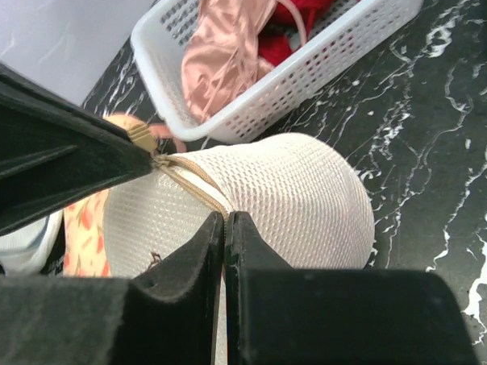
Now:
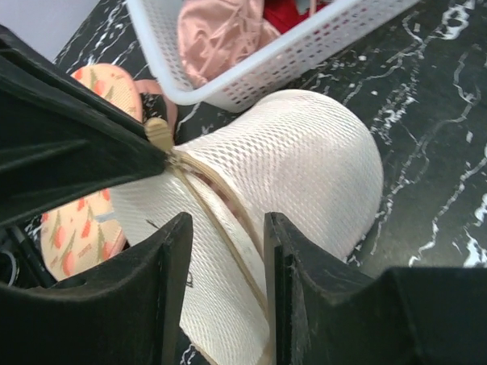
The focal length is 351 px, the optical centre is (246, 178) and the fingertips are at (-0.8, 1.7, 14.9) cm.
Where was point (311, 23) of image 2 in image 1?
[301, 54]
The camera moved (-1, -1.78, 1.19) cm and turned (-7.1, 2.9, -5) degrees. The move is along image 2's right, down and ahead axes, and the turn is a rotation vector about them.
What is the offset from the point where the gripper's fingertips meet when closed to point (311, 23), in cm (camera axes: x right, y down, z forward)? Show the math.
Same point in image 1: (301, 54)
Lens distortion: small
With the camera's turn undone = (301, 54) rotated by (7.1, -2.9, 5) degrees = (298, 9)
Disparity in y = 9 - 23 = -14 px
Pixels from centre = 9 - 178 = -169 px
Depth = (focal length × move down - pixels from centre × move ahead) / disparity = (351 × (-1.78) - (-169) × 1.19) / (-14) = (-624.78 - (-201.11)) / (-14) = -423.67 / (-14) = 30.3 cm
Right of the camera = (x - centre x) × depth / focal length = (311 - 246) × 30.3 / 351 = 5.6 cm
Down from the camera = (y - centre y) × depth / focal length = (23 - 178) × 30.3 / 351 = -13.4 cm
From the fingertips = (right, down, depth) - fingertips = (5.6, -13.4, 30.3) - (-0.8, 1.7, 14.9) = (6.4, -15.1, 15.4) cm
Between the fingers? no
